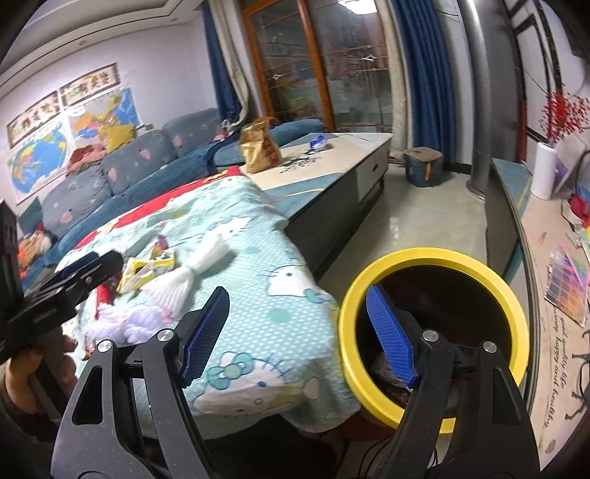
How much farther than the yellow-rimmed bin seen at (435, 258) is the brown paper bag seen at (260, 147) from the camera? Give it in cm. 76.0cm.
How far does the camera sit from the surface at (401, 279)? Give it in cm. 31.4cm.
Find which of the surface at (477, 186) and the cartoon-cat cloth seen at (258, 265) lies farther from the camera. The surface at (477, 186).
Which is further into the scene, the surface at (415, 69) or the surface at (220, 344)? The surface at (415, 69).
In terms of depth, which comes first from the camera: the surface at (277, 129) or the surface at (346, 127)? The surface at (277, 129).
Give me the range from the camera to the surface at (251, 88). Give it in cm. 238.3cm.
